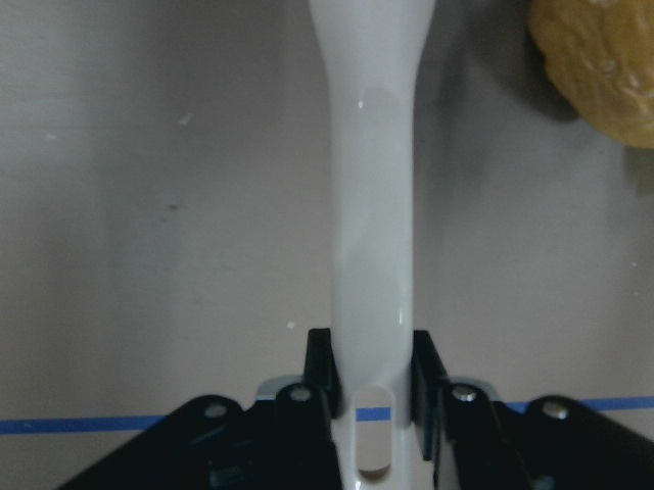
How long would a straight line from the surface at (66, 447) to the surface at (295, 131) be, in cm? Close to 21.9 centimetres.
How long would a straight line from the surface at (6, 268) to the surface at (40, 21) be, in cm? Close to 11.4 centimetres.
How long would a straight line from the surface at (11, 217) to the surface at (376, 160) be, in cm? Close to 18.4 centimetres.
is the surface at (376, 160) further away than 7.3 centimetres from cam Yep.
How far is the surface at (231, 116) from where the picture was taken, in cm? The surface at (231, 116) sits about 21.6 centimetres away.
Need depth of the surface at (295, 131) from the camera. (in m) Maybe 0.222 metres.
